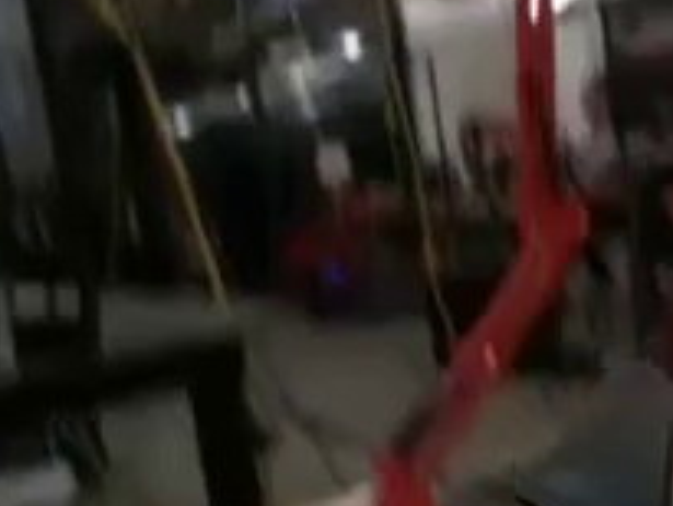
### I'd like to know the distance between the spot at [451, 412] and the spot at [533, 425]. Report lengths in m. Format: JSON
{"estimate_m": 3.13}

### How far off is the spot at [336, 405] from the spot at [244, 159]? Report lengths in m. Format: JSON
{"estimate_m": 1.42}

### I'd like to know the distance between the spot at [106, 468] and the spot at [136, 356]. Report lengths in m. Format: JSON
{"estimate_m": 3.08}

